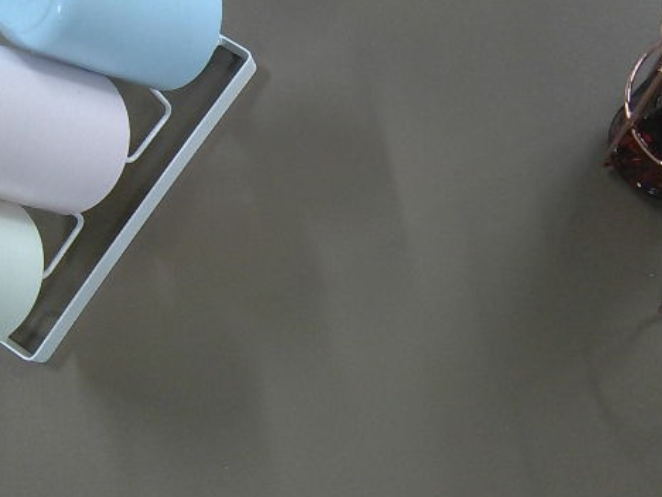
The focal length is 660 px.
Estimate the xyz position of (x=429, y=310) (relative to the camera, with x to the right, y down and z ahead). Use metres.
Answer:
(0.057, 0.036, 0.377)

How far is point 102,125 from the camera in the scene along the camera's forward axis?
323 millimetres

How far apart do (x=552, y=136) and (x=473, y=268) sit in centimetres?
9.5

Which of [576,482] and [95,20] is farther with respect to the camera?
[576,482]

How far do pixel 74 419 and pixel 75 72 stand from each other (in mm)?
200

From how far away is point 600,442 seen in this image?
0.344m

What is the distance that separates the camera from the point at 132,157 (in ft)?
1.395

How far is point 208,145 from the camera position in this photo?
42.8 cm

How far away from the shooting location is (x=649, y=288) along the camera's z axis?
361 mm

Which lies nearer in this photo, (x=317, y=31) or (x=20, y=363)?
(x=20, y=363)

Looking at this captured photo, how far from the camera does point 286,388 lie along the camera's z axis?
378 millimetres

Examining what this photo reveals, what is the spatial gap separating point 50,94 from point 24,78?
12 mm

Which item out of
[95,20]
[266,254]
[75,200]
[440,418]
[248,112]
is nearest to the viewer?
[95,20]

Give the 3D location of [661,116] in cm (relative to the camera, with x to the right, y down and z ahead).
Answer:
(15.8, -6.3, 30.9)

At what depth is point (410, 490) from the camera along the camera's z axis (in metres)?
0.352

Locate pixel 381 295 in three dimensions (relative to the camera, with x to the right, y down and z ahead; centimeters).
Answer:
(2.9, 2.7, 38.4)

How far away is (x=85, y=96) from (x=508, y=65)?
9.77 inches

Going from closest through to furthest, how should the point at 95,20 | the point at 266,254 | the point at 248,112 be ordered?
1. the point at 95,20
2. the point at 266,254
3. the point at 248,112

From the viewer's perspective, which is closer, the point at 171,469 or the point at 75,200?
the point at 75,200

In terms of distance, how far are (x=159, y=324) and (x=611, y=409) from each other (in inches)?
10.40

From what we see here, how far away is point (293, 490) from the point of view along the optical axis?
36.2cm

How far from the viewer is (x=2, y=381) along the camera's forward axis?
40.6 centimetres

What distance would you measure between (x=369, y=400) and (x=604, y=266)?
0.154 meters
